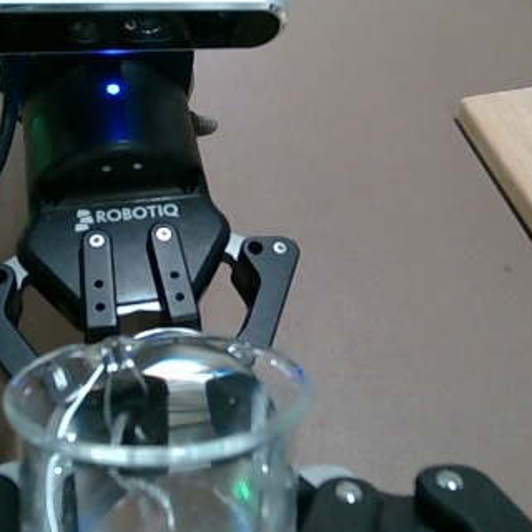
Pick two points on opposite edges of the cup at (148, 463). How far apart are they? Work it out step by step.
Actual size ≈ 5.0 cm
Endpoints: (20, 463), (290, 463)
Apparent size = 290 − 20 = 270 px
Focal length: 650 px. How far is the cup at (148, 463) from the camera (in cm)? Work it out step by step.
Distance from the camera = focal length × actual size / apparent size = 650 × 5.0 / 270 = 12.0 cm
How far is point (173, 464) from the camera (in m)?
0.11
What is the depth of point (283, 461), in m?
0.12
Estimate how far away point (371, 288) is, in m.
0.36
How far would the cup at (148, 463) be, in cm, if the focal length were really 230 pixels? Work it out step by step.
Distance from the camera = focal length × actual size / apparent size = 230 × 5.0 / 270 = 4.3 cm
